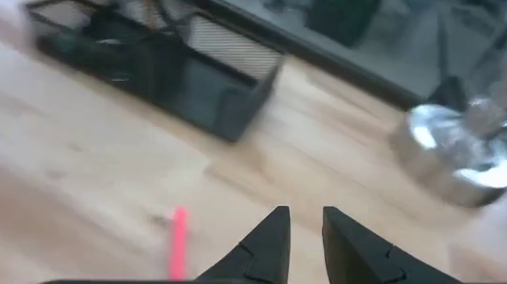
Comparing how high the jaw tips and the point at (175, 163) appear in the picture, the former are lower.
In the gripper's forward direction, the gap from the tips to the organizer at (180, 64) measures 244 millimetres.
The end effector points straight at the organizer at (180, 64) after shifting 111 millimetres to the left and 38 millimetres up.
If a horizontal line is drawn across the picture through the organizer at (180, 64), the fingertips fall below it.
